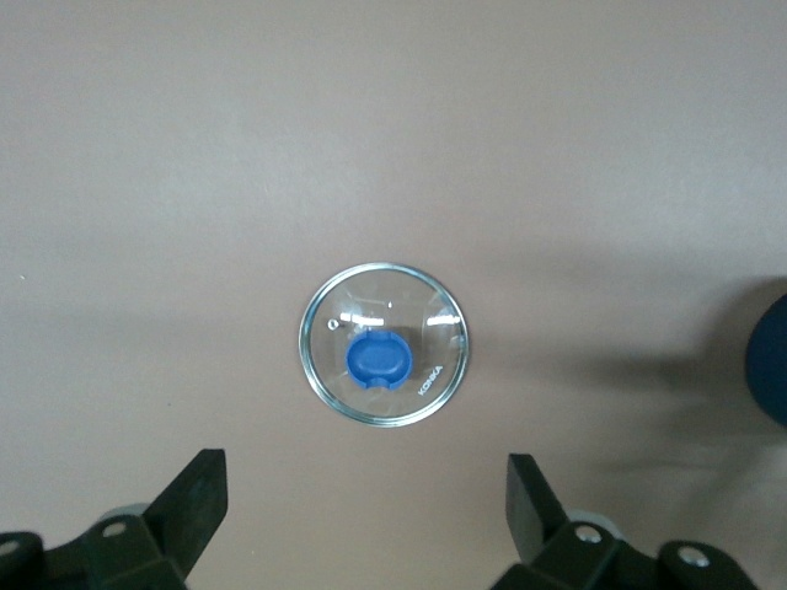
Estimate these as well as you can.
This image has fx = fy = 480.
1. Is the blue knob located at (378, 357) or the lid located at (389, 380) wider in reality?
The lid
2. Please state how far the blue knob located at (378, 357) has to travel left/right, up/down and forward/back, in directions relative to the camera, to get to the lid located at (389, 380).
Right: 1.0 centimeters, down: 2.2 centimeters, forward: 0.3 centimeters
